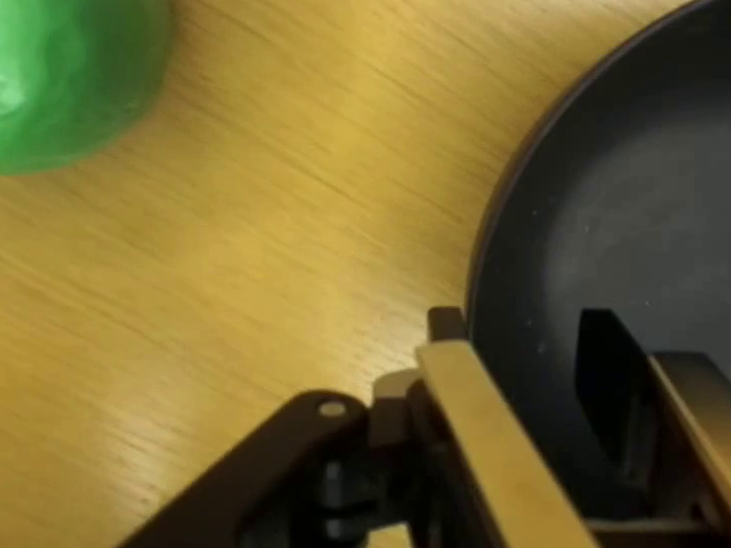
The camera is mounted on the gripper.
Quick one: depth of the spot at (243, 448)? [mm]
approx. 109 mm
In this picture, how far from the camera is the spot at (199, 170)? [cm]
approx. 24 cm
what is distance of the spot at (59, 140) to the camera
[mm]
approx. 176 mm
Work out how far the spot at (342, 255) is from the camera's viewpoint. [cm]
approx. 25 cm
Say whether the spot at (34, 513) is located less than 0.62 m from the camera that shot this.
yes
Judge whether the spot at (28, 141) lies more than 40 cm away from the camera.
no
